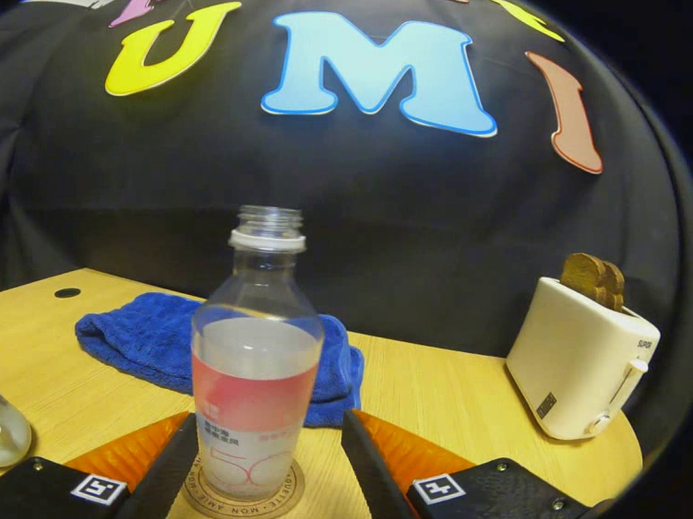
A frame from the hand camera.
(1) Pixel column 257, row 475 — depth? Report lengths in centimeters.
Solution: About 11.3 cm.
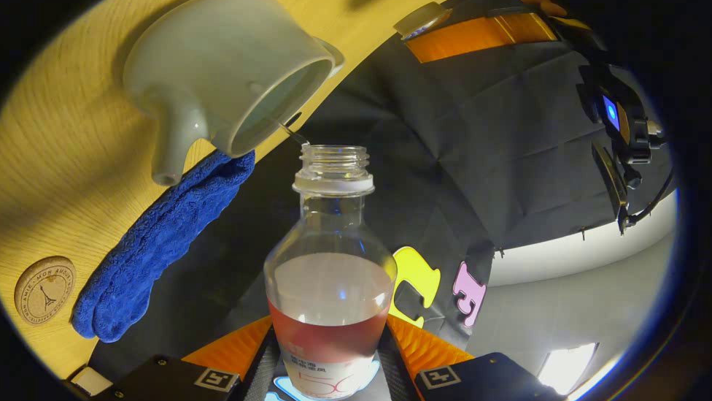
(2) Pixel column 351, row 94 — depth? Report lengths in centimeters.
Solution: About 56.8 cm.
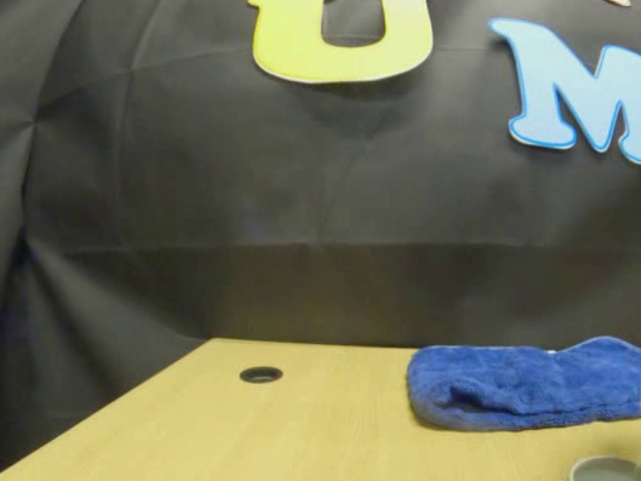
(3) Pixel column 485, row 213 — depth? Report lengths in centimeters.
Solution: About 57.1 cm.
